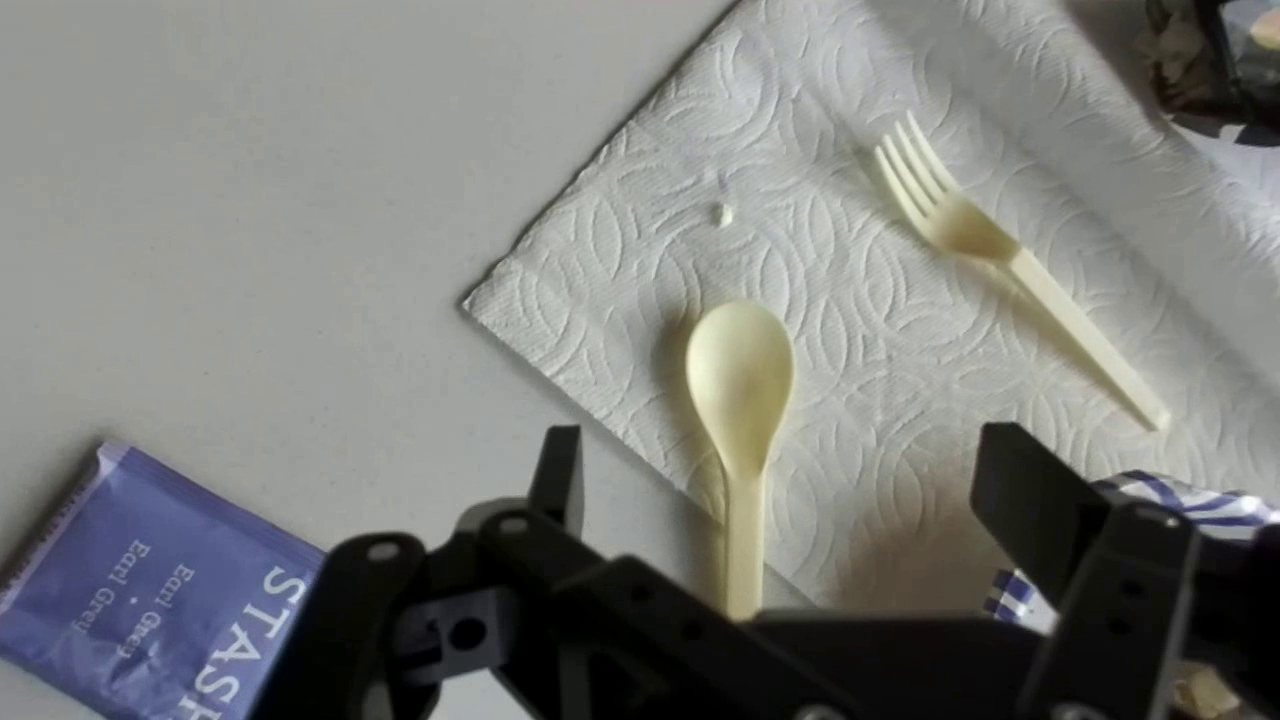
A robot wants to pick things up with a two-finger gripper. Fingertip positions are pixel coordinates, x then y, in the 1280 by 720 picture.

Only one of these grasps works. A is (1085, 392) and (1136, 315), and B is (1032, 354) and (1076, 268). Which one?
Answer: B

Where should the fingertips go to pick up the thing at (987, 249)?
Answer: [[964, 334], [1030, 183]]

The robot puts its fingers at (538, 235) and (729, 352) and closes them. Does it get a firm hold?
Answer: No

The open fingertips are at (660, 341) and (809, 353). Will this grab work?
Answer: Yes

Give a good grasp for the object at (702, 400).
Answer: [[677, 312], [795, 451]]

